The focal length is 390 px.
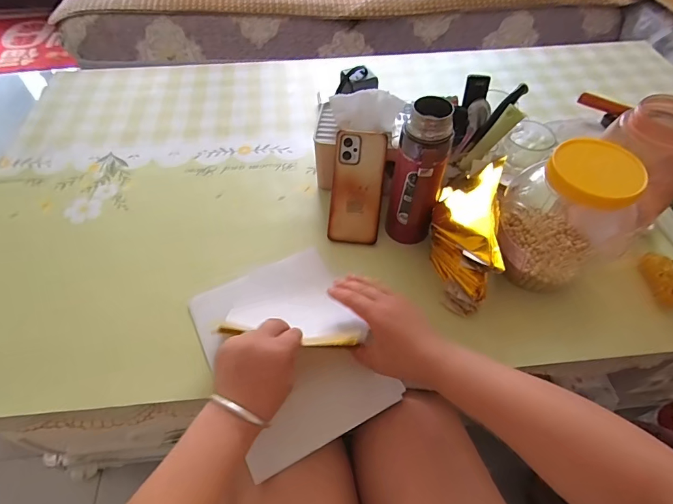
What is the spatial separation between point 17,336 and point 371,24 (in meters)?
1.26

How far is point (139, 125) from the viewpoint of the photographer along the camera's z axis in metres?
0.78

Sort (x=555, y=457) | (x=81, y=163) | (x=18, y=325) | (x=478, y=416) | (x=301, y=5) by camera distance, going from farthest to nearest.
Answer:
1. (x=301, y=5)
2. (x=81, y=163)
3. (x=18, y=325)
4. (x=478, y=416)
5. (x=555, y=457)

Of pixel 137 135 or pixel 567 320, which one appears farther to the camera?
pixel 137 135

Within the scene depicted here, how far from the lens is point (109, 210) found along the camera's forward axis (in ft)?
2.13

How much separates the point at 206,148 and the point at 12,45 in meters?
2.18

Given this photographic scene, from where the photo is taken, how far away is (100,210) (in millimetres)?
648

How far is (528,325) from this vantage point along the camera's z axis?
56.1 centimetres

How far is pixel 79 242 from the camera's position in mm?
604

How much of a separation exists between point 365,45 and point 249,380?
4.054ft

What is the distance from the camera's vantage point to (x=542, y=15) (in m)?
1.31

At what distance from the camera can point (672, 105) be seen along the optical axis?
1.508 feet

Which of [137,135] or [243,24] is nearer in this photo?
[137,135]

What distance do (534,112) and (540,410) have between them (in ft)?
2.29

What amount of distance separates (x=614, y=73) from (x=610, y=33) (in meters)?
0.68

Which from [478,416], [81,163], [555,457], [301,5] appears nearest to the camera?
[555,457]

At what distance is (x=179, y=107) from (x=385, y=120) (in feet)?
1.51

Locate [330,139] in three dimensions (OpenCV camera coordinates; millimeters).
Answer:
(-8, -173, 604)

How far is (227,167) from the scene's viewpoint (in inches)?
28.04

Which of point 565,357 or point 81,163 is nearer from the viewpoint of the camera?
point 565,357

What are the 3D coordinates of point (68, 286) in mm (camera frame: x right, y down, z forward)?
(-379, 49, 560)

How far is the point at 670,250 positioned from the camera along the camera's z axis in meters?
0.58

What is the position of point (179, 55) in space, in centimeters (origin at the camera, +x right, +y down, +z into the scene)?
(-51.4, -64.4, 128.8)
